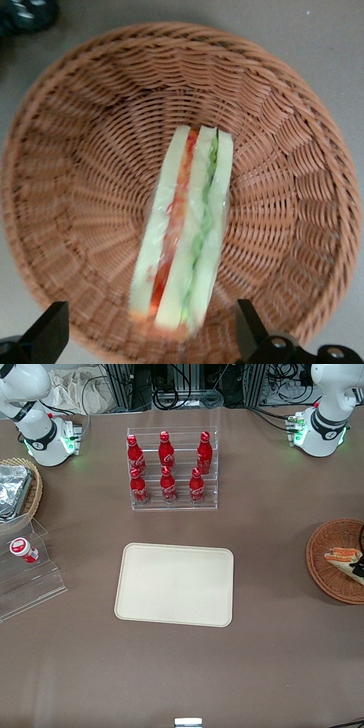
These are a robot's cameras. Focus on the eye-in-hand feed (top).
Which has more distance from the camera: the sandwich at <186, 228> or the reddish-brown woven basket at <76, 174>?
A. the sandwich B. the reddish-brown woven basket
B.
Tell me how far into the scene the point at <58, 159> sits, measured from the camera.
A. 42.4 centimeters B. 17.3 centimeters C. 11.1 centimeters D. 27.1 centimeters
D.
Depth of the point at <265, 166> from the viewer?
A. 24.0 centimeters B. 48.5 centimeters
A.
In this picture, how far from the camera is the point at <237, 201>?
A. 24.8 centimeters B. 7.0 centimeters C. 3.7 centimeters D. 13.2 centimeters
A.
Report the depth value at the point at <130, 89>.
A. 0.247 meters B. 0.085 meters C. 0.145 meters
A.
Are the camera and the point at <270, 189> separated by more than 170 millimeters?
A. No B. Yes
B.
